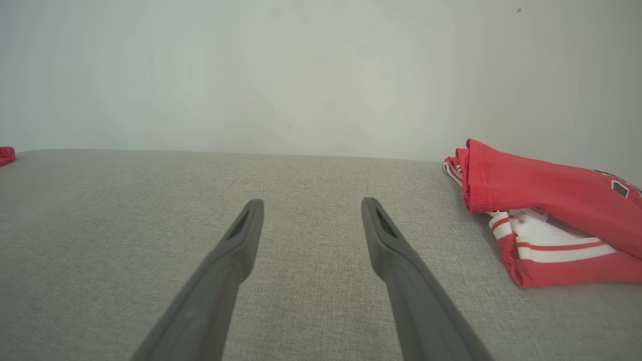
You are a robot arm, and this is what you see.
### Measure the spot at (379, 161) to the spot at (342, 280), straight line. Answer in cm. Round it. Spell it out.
twenty-three centimetres

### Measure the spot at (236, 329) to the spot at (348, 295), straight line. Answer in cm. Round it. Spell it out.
seven centimetres

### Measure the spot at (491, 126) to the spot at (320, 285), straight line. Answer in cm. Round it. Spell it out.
forty-seven centimetres

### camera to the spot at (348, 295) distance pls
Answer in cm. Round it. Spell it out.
seventeen centimetres

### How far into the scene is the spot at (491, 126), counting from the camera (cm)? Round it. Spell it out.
forty-six centimetres

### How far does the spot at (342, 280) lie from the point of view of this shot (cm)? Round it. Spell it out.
eighteen centimetres

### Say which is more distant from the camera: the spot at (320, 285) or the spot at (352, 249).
the spot at (352, 249)

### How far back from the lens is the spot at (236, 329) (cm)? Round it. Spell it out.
fifteen centimetres

